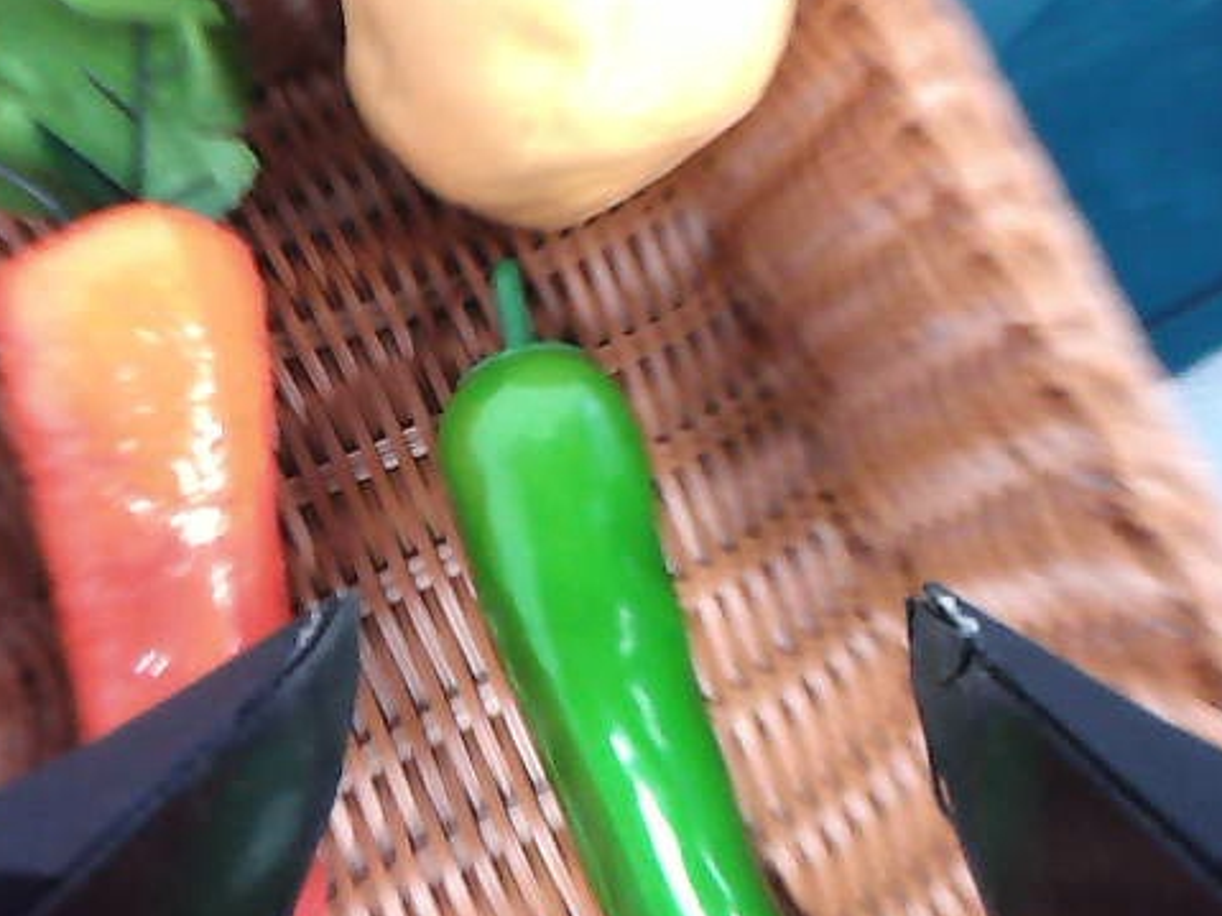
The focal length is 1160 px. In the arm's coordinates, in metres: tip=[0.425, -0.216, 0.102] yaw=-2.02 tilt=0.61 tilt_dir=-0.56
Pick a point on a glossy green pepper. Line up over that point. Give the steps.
Glossy green pepper: at (585, 649)
Spot straight below the gripper: (616, 643)
Offset right in the image ≈ -0.004 m
Offset up in the image ≈ 0.000 m
Image right, in the arm's axes = (cos(yaw), sin(yaw)) = (cos(-2.02), sin(-2.02)) = (-0.434, -0.901)
Image up, in the arm's axes = (-sin(yaw), cos(yaw)) = (0.901, -0.434)
Move = offset right × image right + offset up × image up = -0.004 × (-0.434, -0.901) + 0.000 × (0.901, -0.434) = (0.002, 0.004) m
Target = tip + move = (0.425, -0.216) + (0.002, 0.004) = (0.427, -0.212) m
Distance to move = √(0.002² + 0.004²) = 0.004 m
Lined up before the move (within 0.02 m)? 0.004 < 0.02, so yes
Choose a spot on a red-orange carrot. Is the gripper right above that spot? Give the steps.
Red-orange carrot: at (139, 419)
Spot straight below the gripper: (616, 643)
Offset right in the image ≈ -0.071 m
Offset up in the image ≈ 0.034 m
Image right, in the arm's axes = (cos(yaw), sin(yaw)) = (cos(-2.02), sin(-2.02)) = (-0.434, -0.901)
Image up, in the arm's axes = (-sin(yaw), cos(yaw)) = (0.901, -0.434)
Move = offset right × image right + offset up × image up = -0.071 × (-0.434, -0.901) + 0.034 × (0.901, -0.434) = (0.061, 0.049) m
Target = tip + move = (0.425, -0.216) + (0.061, 0.049) = (0.486, -0.167) m
Distance to move = √(0.061² + 0.049²) = 0.078 m
Lined up (within 0.02 m)? 0.078 ≥ 0.02, so no
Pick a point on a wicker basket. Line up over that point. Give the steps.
Wicker basket: at (927, 343)
Spot straight below the gripper: (616, 643)
Offset right in the image ≈ 0.051 m
Offset up in the image ≈ 0.048 m
Image right, in the arm's axes = (cos(yaw), sin(yaw)) = (cos(-2.02), sin(-2.02)) = (-0.434, -0.901)
Image up, in the arm's axes = (-sin(yaw), cos(yaw)) = (0.901, -0.434)
Move = offset right × image right + offset up × image up = 0.051 × (-0.434, -0.901) + 0.048 × (0.901, -0.434) = (0.021, -0.067) m
Target = tip + move = (0.425, -0.216) + (0.021, -0.067) = (0.446, -0.283) m
Distance to move = √(0.021² + (-0.067)²) = 0.070 m
Lined up before the move (within 0.02 m)? 0.070 ≥ 0.02, so no
